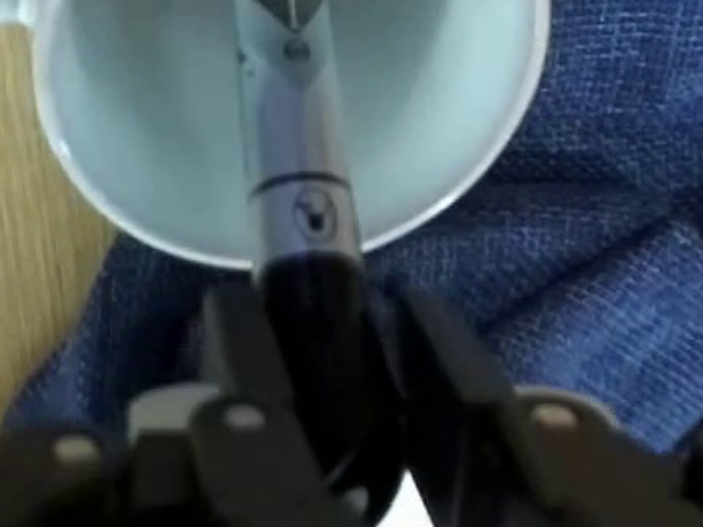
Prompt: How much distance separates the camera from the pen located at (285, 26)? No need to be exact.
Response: 19 cm

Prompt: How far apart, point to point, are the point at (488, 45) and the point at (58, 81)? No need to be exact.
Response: 8 cm

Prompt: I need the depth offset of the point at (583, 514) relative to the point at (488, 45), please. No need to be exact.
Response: -12 cm

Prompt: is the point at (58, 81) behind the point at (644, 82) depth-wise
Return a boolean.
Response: False

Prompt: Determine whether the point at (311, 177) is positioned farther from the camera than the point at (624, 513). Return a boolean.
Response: True

